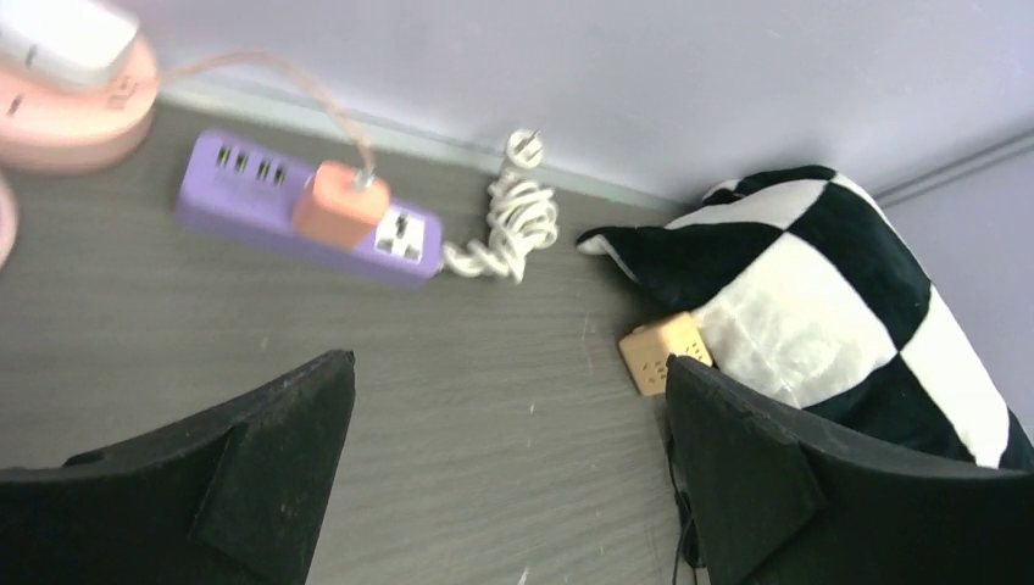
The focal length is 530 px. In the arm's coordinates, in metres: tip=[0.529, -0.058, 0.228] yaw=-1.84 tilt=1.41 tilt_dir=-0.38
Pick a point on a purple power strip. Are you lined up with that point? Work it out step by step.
Purple power strip: at (244, 193)
Going straight down, the gripper lands at: (293, 468)
Offset right in the image: about -0.067 m
Offset up in the image: about 0.138 m
Image right, in the arm's axes = (cos(yaw), sin(yaw)) = (cos(-1.84), sin(-1.84)) = (-0.266, -0.964)
Image up, in the arm's axes = (-sin(yaw), cos(yaw)) = (0.964, -0.266)
Move = offset right * image right + offset up * image up = -0.067 * (-0.266, -0.964) + 0.138 * (0.964, -0.266) = (0.151, 0.028) m
Goal = tip + move = (0.529, -0.058) + (0.151, 0.028) = (0.680, -0.030) m
Distance to move = sqrt(0.151^2 + 0.028^2) = 0.154 m
Lined up (within 0.02 m)? 0.154 >= 0.02, so no
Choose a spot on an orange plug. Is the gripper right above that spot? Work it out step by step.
Orange plug: at (342, 204)
Going straight down, the gripper lands at: (293, 468)
Offset right in the image: about -0.023 m (measured parallel to the ground, though from here the point appears right of the landing spot)
Offset up in the image: about 0.124 m
Image right, in the arm's axes = (cos(yaw), sin(yaw)) = (cos(-1.84), sin(-1.84)) = (-0.266, -0.964)
Image up, in the arm's axes = (-sin(yaw), cos(yaw)) = (0.964, -0.266)
Move = offset right * image right + offset up * image up = -0.023 * (-0.266, -0.964) + 0.124 * (0.964, -0.266) = (0.126, -0.011) m
Goal = tip + move = (0.529, -0.058) + (0.126, -0.011) = (0.655, -0.069) m
Distance to move = sqrt(0.126^2 + (-0.011)^2) = 0.126 m
Lined up (within 0.02 m)? 0.126 >= 0.02, so no
